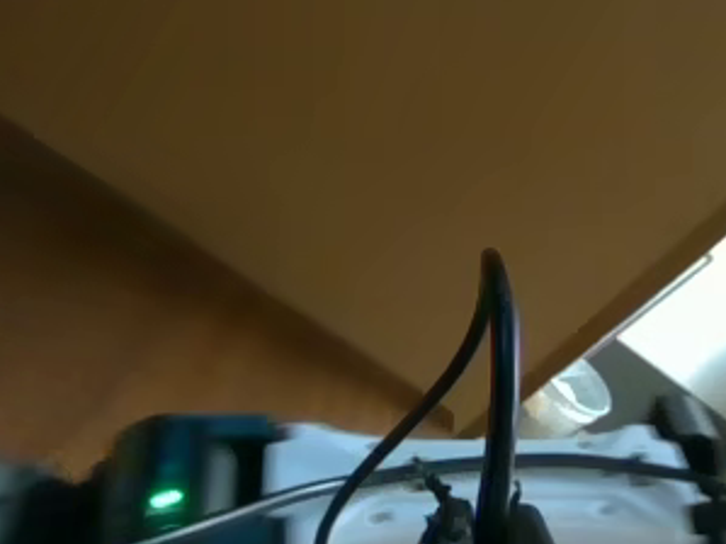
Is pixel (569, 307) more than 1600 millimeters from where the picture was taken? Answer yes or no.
no
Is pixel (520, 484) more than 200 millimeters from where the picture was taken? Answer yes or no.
yes
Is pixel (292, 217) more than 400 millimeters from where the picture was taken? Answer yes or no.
yes
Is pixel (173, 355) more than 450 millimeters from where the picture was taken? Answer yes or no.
yes
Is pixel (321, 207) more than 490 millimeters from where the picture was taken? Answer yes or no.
yes
